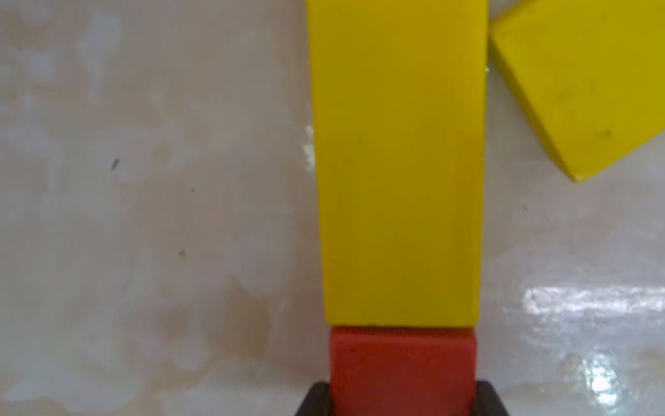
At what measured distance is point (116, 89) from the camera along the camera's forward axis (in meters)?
0.10

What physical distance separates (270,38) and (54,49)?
4.5cm

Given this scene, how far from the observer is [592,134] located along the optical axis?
6.7cm

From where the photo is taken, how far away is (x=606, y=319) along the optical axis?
9.4 cm

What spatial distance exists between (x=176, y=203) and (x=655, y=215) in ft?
0.35

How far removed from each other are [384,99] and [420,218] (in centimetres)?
2.1

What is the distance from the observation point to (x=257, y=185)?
9.7 cm

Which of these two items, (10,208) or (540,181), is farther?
(10,208)

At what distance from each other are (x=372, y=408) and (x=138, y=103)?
0.248 feet

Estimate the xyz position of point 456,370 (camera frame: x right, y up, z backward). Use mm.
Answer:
(24, -29, -83)

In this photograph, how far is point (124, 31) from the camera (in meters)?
0.09

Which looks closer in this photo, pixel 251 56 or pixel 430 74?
pixel 430 74

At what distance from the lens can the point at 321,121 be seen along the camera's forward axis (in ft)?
0.24

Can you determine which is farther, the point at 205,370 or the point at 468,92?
the point at 205,370

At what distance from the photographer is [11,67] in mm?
99

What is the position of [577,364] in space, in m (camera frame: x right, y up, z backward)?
(0.059, -0.035, -0.099)

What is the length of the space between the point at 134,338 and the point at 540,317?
9.7 cm

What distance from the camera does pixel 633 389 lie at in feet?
0.32

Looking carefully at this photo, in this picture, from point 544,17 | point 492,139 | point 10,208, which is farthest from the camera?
point 10,208

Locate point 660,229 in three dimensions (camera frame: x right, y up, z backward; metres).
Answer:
(0.073, -0.005, -0.086)

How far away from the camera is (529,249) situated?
92 mm

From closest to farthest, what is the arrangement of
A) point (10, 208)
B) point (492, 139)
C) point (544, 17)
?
point (544, 17)
point (492, 139)
point (10, 208)

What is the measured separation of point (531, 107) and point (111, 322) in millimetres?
106
